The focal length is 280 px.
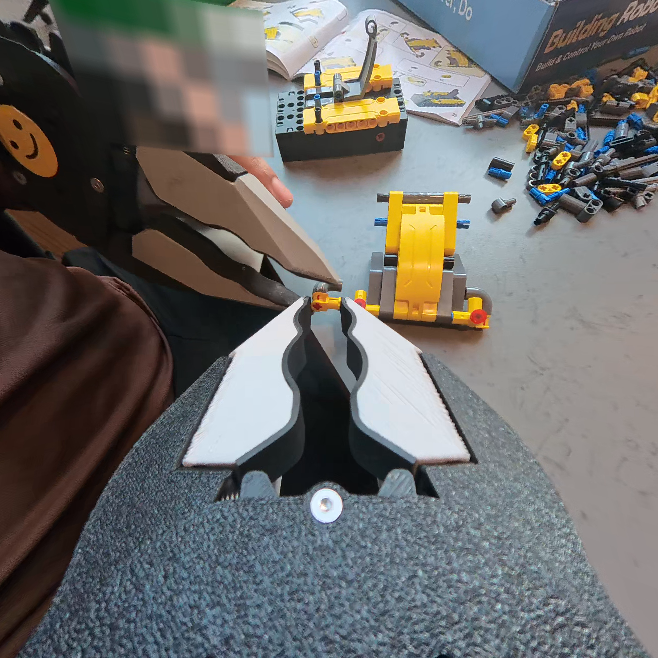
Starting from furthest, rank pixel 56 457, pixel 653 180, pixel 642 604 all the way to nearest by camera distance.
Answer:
pixel 653 180, pixel 56 457, pixel 642 604

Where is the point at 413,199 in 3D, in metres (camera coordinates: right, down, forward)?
(0.052, -0.079, 0.169)

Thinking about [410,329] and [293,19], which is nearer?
[410,329]

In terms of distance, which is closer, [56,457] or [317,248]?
[317,248]

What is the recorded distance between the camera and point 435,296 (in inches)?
6.05

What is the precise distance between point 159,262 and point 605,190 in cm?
29.2

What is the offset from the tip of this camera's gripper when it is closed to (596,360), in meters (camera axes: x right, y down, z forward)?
(0.150, 0.032, 0.002)

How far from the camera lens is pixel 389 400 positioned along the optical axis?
0.08 m

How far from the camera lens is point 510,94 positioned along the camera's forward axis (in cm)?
24.7

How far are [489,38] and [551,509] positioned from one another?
1.206 feet

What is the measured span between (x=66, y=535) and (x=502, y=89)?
1.563 ft

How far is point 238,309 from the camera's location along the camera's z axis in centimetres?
32.6

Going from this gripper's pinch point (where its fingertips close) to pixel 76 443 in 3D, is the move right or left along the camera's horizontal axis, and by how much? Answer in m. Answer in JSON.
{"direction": "left", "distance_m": 0.156}

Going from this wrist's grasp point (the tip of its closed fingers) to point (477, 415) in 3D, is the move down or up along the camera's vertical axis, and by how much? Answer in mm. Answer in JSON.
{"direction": "down", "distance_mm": 37}

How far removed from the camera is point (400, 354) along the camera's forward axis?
0.10m

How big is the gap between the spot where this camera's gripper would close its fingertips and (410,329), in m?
0.06

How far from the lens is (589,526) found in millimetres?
126

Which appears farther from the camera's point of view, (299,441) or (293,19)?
(293,19)

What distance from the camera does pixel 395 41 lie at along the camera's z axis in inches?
11.33

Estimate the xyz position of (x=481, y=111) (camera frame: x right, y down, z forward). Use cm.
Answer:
(13.6, -19.3, 24.6)

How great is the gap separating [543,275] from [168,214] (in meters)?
0.23

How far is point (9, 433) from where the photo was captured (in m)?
0.15

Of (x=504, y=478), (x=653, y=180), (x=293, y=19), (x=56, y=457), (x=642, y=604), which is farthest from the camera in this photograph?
(x=293, y=19)

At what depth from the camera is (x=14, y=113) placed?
4.34 inches

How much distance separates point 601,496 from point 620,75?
34.6 cm

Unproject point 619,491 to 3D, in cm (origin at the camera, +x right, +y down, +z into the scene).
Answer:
(13.7, 7.7, 13.0)
